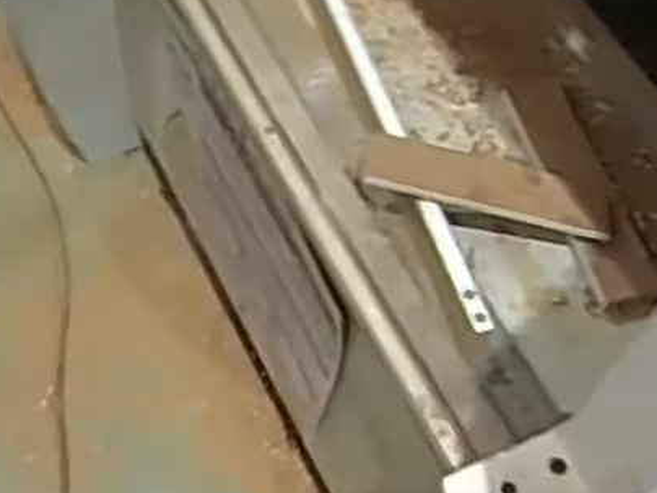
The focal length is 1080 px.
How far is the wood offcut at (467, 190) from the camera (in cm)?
77.6
